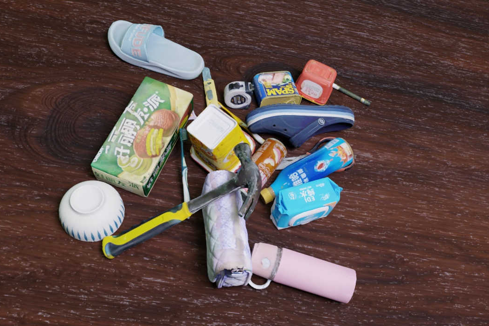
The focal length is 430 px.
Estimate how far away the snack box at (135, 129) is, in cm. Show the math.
Edge pixels: (170, 85), (116, 186)
Real size parallel to the image plane ≈ 23.8 cm
Apparent size = √((170 − 116)² + (186 − 85)²) = 115 px
Depth = focal length × real size / apparent size = 430 × 23.8 / 115 = 89.0 cm
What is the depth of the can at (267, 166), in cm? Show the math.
Edge pixels: (287, 152), (261, 188)
Real size parallel to the image plane ≈ 9.3 cm
Apparent size = √((287 − 261)² + (188 − 152)²) = 44 px
Depth = focal length × real size / apparent size = 430 × 9.3 / 44 = 90.9 cm
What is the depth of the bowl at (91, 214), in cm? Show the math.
Edge pixels: (58, 211), (124, 211)
Real size parallel to the image plane ≈ 12.3 cm
Apparent size = 124 − 58 = 66 px
Depth = focal length × real size / apparent size = 430 × 12.3 / 66 = 80.1 cm
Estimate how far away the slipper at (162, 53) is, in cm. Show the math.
Edge pixels: (107, 34), (204, 63)
Real size parallel to the image plane ≈ 24.1 cm
Apparent size = √((204 − 107)² + (63 − 34)²) = 101 px
Depth = focal length × real size / apparent size = 430 × 24.1 / 101 = 102.6 cm
